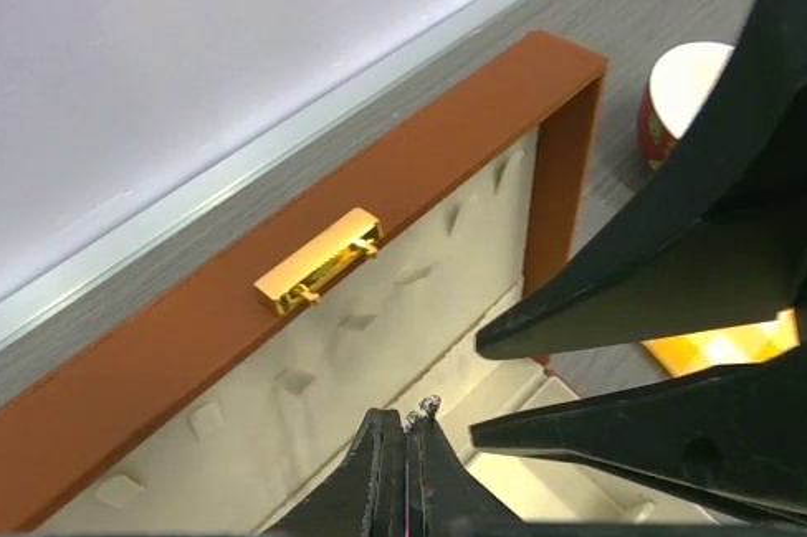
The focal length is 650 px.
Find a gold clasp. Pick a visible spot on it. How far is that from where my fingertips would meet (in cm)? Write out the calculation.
Where the fingertips would meet: at (403, 426), depth: about 14.9 cm
Gold clasp: at (296, 281), depth: about 14.4 cm
Forward = object depth - fingertip depth = 14.4 - 14.9 = -0.5 cm
Right of the fingertips: about -2.3 cm
Down from the fingertips: about -3.3 cm
Straight-line distance = sqrt(forward^2 + right^2 + down^2) = sqrt((-0.5)^2 + (-2.3)^2 + (-3.3)^2) = 4.1 cm
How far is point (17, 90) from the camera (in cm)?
30.4
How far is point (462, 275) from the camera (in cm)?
24.5
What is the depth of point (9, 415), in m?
0.133
